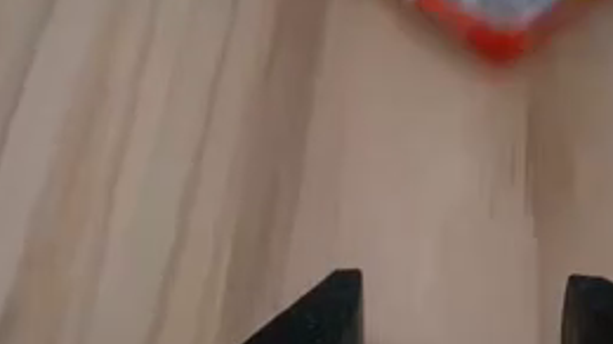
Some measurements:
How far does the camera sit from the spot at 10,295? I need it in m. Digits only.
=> 0.348
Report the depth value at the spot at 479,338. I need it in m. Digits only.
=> 0.332
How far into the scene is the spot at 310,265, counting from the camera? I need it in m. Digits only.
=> 0.352
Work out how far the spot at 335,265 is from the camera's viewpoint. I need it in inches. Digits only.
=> 13.8
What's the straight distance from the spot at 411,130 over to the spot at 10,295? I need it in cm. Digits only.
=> 19.9
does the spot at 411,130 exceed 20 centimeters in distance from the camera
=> yes
